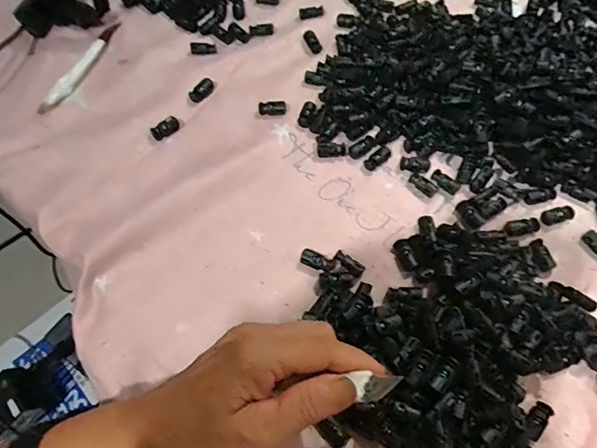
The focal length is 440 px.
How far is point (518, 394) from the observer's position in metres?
0.320

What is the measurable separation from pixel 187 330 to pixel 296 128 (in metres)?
0.213

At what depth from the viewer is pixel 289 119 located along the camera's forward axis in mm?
434

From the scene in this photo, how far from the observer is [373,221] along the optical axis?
38.9cm

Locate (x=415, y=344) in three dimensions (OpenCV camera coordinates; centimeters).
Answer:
(8.3, 8.6, 31.6)

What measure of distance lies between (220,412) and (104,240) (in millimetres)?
211

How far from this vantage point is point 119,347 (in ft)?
1.141

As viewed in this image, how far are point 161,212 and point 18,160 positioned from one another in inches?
5.73

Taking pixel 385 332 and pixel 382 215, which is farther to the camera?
pixel 382 215

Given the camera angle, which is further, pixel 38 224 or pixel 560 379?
pixel 38 224

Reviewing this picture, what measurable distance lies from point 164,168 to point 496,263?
0.983 feet

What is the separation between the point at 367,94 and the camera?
16.84 inches

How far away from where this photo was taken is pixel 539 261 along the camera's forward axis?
0.371 m

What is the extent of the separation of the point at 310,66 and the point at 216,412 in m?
0.361

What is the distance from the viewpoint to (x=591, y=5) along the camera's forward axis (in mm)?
503

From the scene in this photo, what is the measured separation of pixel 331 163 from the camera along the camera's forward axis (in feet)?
1.369

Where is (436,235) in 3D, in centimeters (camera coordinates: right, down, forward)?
(11.5, 1.0, 36.8)

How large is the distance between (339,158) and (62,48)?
32.1 centimetres

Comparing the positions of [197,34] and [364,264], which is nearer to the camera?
[364,264]

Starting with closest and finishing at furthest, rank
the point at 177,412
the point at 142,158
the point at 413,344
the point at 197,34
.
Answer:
the point at 177,412 → the point at 413,344 → the point at 142,158 → the point at 197,34

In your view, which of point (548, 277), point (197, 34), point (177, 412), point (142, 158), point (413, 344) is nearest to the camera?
point (177, 412)

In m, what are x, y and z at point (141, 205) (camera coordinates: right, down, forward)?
(-0.138, -0.016, 0.388)

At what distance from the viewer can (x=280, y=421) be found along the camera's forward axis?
0.747ft
